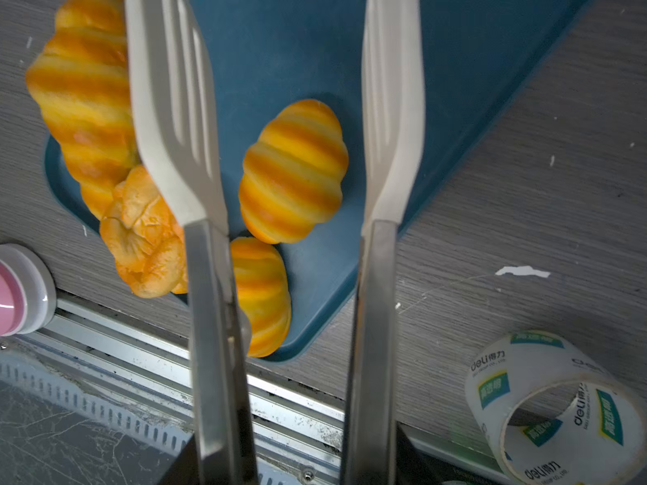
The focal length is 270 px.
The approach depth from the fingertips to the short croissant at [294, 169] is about 9.7 centimetres.
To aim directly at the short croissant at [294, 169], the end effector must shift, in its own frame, up.
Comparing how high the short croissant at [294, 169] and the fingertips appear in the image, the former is higher.
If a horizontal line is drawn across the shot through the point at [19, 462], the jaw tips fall above it.
